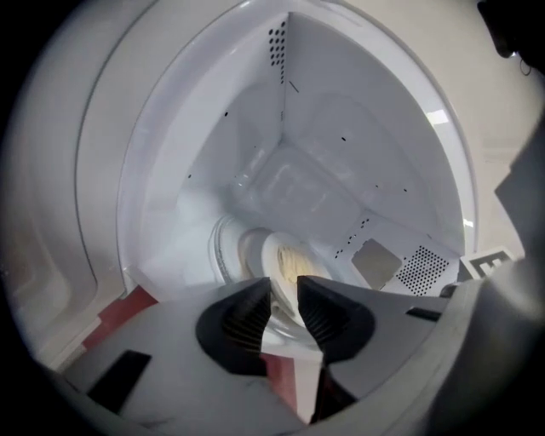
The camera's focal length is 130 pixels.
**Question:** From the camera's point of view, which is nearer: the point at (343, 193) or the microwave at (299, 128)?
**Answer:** The microwave at (299, 128).

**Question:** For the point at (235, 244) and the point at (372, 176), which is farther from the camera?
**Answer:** The point at (372, 176).

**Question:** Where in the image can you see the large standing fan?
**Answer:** I can't see the large standing fan here.

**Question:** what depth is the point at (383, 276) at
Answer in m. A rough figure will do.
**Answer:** 0.17 meters.

